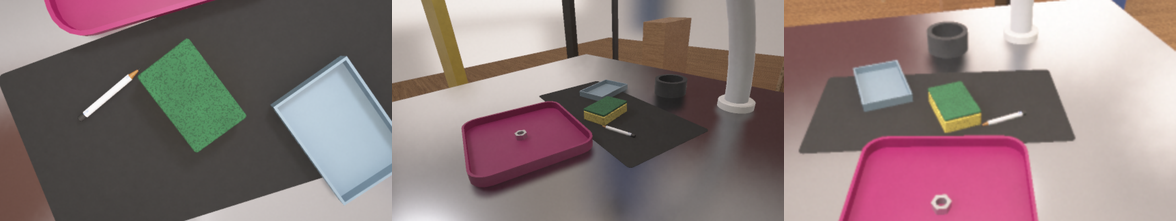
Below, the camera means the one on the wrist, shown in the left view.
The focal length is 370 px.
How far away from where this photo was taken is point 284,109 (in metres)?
0.434

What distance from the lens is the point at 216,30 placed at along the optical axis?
1.384 feet

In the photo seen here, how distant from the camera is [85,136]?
1.452 feet

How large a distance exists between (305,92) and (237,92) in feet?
0.256

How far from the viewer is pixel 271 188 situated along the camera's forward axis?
1.487ft

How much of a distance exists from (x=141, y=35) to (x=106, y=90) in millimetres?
78

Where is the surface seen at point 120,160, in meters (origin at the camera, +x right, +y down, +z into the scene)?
(-0.093, 0.062, 0.448)

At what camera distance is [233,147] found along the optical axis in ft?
1.460

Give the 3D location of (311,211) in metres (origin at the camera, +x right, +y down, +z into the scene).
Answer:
(0.140, 0.124, 0.460)

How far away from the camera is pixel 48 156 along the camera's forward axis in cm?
44.7

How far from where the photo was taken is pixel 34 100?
0.435 m

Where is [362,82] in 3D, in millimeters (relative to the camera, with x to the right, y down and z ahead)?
(184, -31, 414)

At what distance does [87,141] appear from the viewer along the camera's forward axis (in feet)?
1.456

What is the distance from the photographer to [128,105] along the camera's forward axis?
0.436 m
